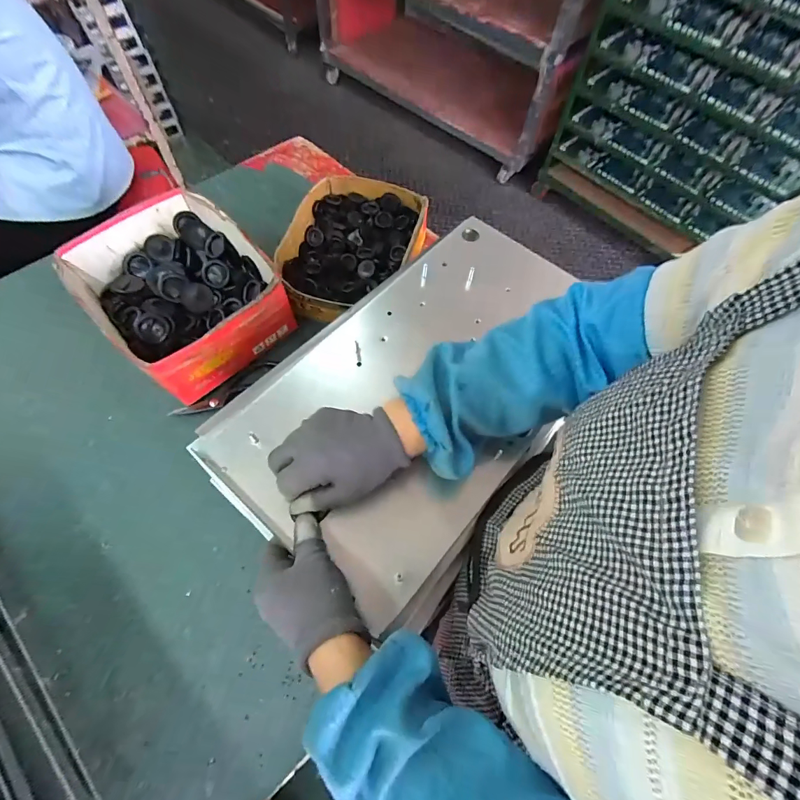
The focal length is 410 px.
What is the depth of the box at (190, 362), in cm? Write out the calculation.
Edge pixels: (118, 214), (237, 373)
Real span ≈ 28.4 cm
Apparent span = √((237 − 118)² + (373 − 214)²) = 199 px
Depth = focal length × real span / apparent span = 410 × 28.4 / 199 = 58.5 cm
